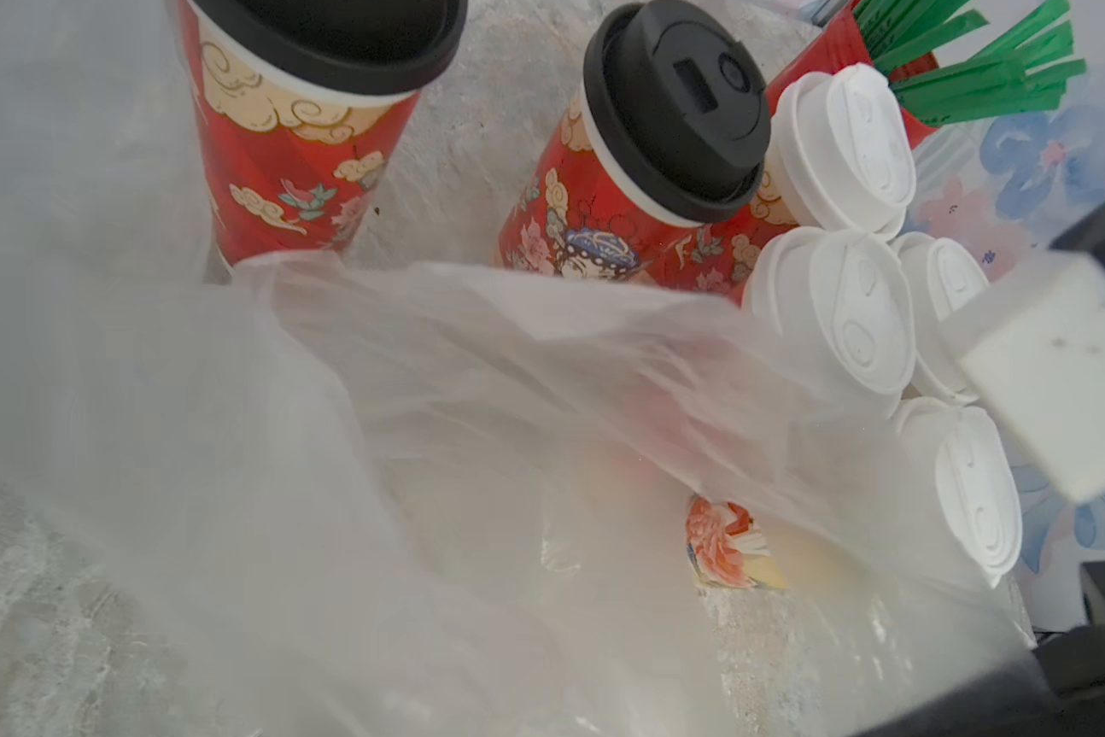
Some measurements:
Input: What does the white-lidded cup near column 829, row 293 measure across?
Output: 0.077 meters
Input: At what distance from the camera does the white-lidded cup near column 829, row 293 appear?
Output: 0.227 meters
